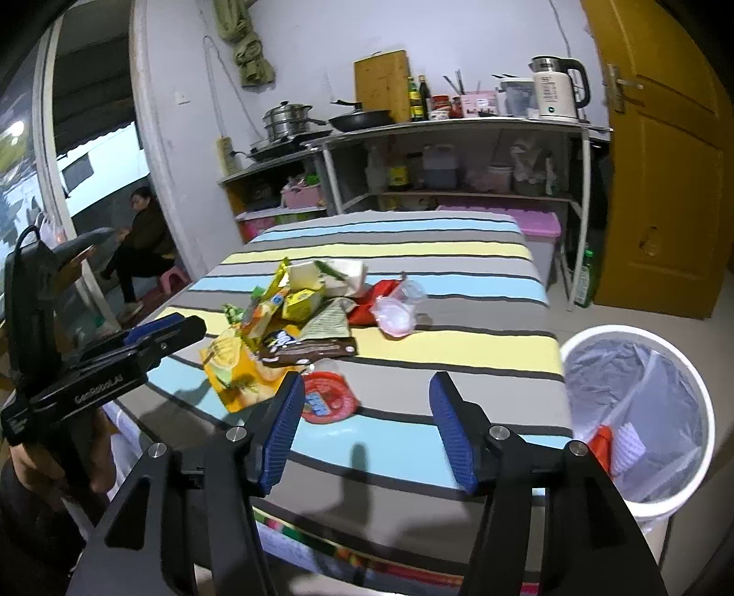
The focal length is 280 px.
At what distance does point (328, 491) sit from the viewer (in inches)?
5.91

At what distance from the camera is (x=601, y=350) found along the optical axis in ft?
0.845

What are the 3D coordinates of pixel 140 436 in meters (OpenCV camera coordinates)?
(-0.227, 0.130, 0.195)

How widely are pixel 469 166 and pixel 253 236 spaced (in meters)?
1.244

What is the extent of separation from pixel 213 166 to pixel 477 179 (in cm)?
135.1

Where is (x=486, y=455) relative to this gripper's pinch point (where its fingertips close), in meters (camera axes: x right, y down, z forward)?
(0.034, 0.006, -0.061)

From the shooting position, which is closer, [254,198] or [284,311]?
[284,311]

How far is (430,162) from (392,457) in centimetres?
125.7

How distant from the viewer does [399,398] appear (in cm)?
20.4

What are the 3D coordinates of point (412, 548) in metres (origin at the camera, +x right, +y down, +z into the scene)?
(0.026, 0.130, 0.110)

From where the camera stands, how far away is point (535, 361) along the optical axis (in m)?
0.200

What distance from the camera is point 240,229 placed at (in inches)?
59.59

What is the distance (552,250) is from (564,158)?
1.615 ft

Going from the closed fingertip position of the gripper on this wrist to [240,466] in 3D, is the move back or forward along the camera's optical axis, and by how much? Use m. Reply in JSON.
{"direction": "back", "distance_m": 0.066}

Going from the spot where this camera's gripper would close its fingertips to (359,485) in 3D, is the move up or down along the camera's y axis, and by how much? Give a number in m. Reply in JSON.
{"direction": "down", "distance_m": 0.074}

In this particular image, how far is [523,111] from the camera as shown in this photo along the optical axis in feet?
2.475

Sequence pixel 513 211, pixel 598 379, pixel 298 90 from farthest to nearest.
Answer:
pixel 298 90 > pixel 513 211 > pixel 598 379

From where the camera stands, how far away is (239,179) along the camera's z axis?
1386 mm

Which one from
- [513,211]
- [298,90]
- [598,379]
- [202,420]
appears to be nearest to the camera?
[202,420]

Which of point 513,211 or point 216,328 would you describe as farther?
point 513,211

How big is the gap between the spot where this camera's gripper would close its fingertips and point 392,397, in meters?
0.085

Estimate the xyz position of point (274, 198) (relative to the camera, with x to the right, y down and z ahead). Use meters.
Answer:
(-0.482, -0.584, 1.378)

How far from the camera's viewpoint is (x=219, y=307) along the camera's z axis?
0.386 m

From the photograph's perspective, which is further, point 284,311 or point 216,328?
point 216,328

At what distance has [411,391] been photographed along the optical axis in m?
0.207

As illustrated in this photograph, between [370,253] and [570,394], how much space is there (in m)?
0.362

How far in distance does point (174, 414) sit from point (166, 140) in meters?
1.477
